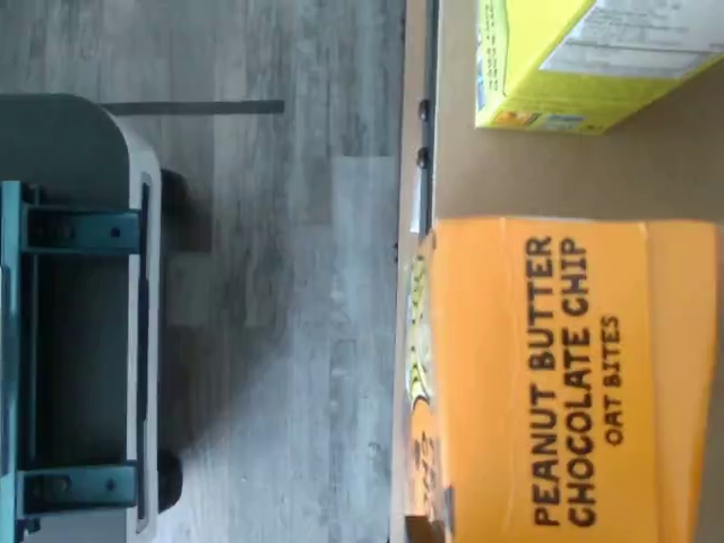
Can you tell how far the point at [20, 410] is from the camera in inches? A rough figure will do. 24
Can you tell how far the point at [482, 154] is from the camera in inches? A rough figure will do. 10
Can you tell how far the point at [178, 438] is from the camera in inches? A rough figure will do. 39
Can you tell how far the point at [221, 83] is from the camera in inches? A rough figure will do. 39
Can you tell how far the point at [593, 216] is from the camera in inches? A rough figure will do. 10
